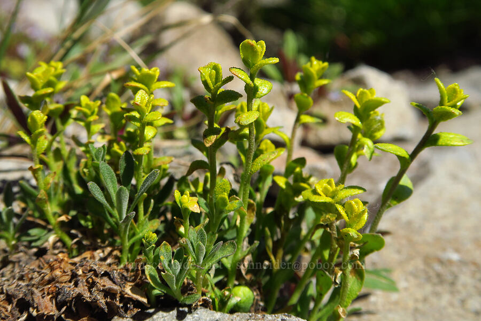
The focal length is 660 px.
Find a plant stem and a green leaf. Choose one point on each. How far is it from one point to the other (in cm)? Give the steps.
Plant stem: pixel (245, 188), depth ≈ 25.5 cm
Green leaf: pixel (447, 139), depth ≈ 24.0 cm
Offset across the image ≈ 7.6 cm
Depth offset = 25.5 − 24.0 = 1.5 cm
Total distance = √(offset across the image² + depth offset²) = √(7.6² + 1.5²) = 7.7 cm
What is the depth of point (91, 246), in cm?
27.6
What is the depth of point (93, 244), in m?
0.277
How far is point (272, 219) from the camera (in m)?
0.287
